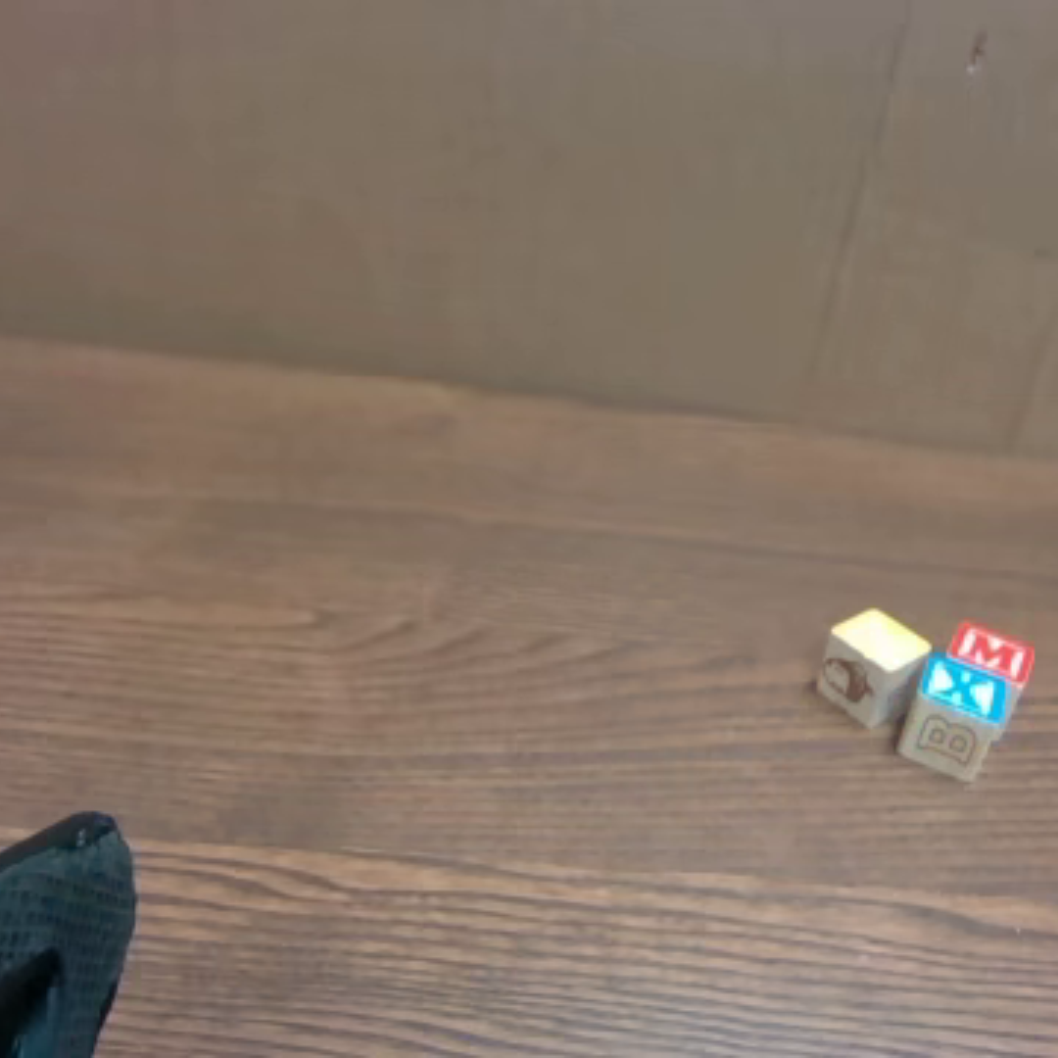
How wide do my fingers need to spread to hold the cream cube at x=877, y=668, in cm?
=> 3.4 centimetres.
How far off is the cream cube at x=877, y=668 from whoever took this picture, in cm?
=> 36.1 centimetres.
